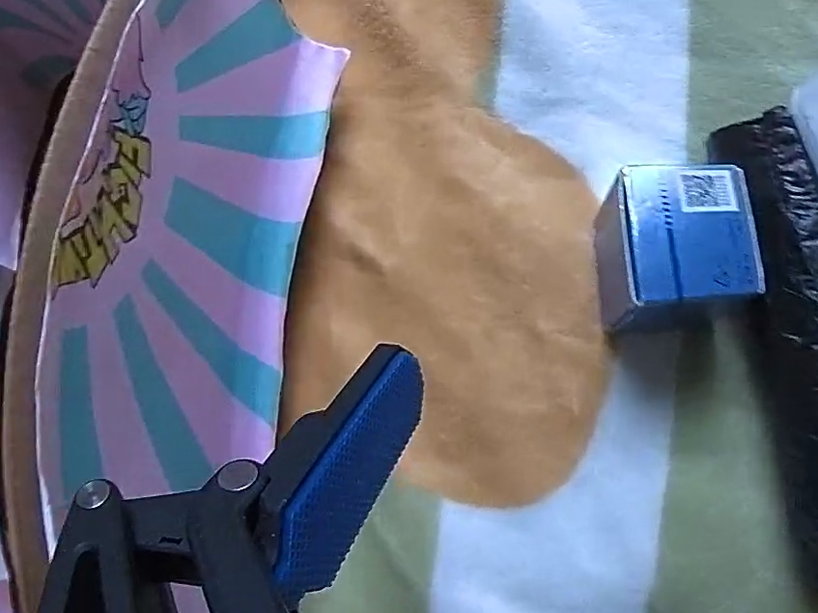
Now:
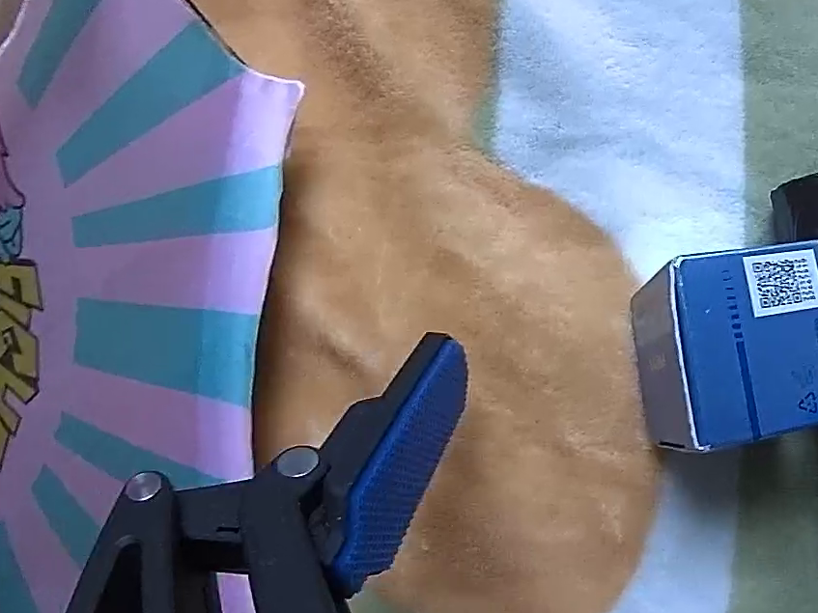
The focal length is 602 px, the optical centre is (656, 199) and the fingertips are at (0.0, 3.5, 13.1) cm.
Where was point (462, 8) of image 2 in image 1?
[473, 1]
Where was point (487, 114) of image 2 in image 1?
[490, 81]
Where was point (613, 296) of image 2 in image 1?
[580, 216]
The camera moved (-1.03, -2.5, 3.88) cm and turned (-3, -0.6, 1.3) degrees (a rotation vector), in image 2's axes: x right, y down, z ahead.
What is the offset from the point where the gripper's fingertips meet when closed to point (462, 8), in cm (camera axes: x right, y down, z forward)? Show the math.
In image 1: (473, 1)
Lens distortion: too large to triangulate
Depth ~ 14.4 cm
Right of the camera ~ -5.0 cm
Down from the camera ~ -4.9 cm
Offset = (right, down, depth) - fingertips = (-5.0, -4.9, 14.4) - (0.0, 3.5, 13.1) = (-5.0, -8.4, 1.3) cm
If I closed now, would that point be between the fingertips? no
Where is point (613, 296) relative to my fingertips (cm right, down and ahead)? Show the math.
In image 1: (580, 216)
Lens distortion: small
Corrected for the turn = (580, 216) rotated by (3, 0.6, -1.3) degrees = (586, 186)
Disparity in y = 186 - 296 = -110 px
Pixels from centre = 186 - 199 = -13 px
Depth = (focal length * move down - pixels from centre * move ahead) / disparity = (602 * (-2.5) - (-13) * 3.88) / (-110) = (-1505 - (-50.44)) / (-110) = -1454.56 / (-110) = 13.2 cm
Right of the camera = (x - centre x) * depth / focal length = (613 - 656) * 13.2 / 602 = -0.9 cm
Down from the camera = (y - centre y) * depth / focal length = (296 - 199) * 13.2 / 602 = 2.1 cm
Offset = (right, down, depth) - fingertips = (-0.9, 2.1, 13.2) - (0.0, 3.5, 13.1) = (-0.9, -1.4, 0.1) cm
If I closed now, would that point be between the fingertips? maybe
